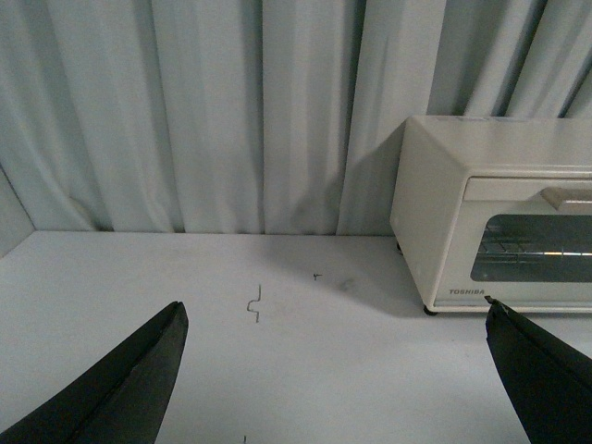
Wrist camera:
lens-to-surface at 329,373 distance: 385 millimeters
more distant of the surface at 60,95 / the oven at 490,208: the surface at 60,95
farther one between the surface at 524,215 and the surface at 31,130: the surface at 31,130
